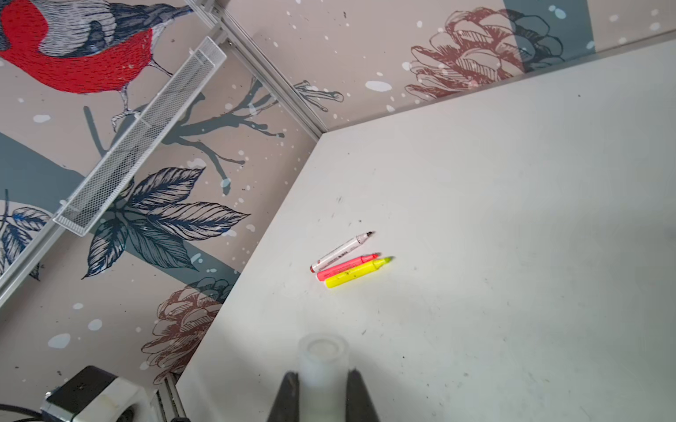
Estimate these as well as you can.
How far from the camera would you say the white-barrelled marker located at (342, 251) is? 50.6 cm.
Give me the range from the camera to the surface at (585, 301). 27.2 cm.
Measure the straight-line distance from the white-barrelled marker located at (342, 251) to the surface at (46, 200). 58.7 cm.
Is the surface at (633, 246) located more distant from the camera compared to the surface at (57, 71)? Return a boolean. False
